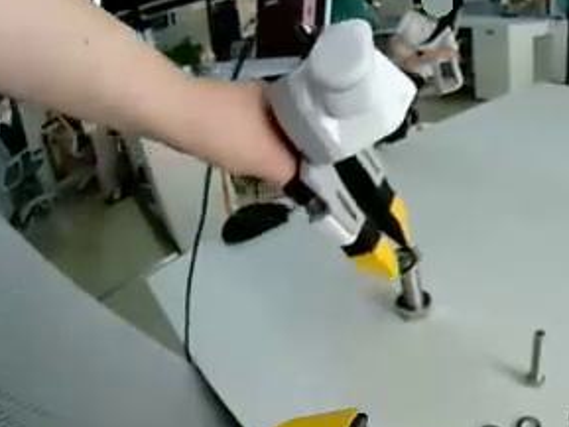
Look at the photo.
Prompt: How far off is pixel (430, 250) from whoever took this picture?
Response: About 18.6 inches

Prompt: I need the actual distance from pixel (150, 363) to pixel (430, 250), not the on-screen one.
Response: About 13.5 inches

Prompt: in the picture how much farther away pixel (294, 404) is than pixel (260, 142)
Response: About 2.8 inches

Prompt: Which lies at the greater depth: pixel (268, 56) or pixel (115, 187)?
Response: Pixel (115, 187)

